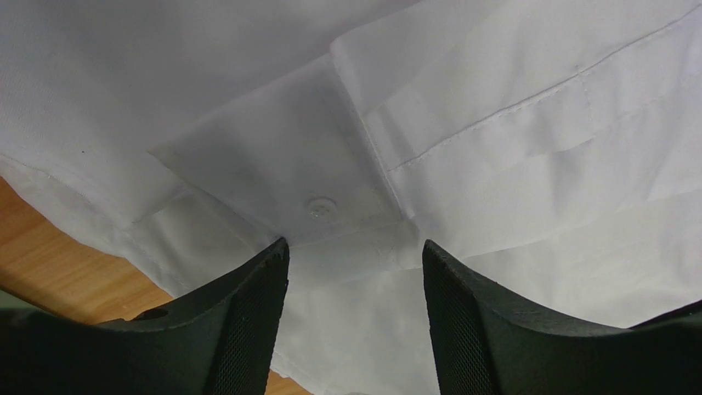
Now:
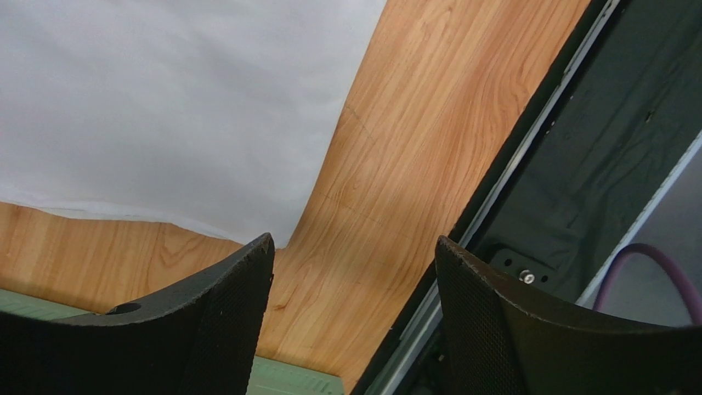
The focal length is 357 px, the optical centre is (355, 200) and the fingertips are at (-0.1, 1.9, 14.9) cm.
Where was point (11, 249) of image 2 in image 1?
[130, 302]
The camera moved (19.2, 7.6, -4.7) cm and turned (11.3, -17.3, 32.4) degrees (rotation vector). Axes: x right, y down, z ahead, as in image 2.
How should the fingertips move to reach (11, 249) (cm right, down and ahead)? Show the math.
Same point in image 1: (130, 302)
Lens distortion: small
Corrected for the turn = (130, 302) rotated by (-11.3, 17.3, -32.4) degrees = (344, 444)
Shift in x = 344 − 11 = 333 px
Pixels from centre = 344 − 355 = -11 px
Depth = (focal length × move right − pixels from centre × move ahead) ÷ shift = (357 × 19.2 − (-11) × (-4.7)) ÷ 333 = (6854.4 − 51.7) ÷ 333 = 6802.7 ÷ 333 = 20.4 cm
Right of the camera ≈ -19.9 cm
Down from the camera ≈ 2.8 cm
From the fingertips = (right, down, depth) − fingertips = (-19.9, 2.8, 20.4) − (-0.1, 1.9, 14.9) = (-19.8, 0.9, 5.5) cm
If I closed now, would that point be between the fingertips? no
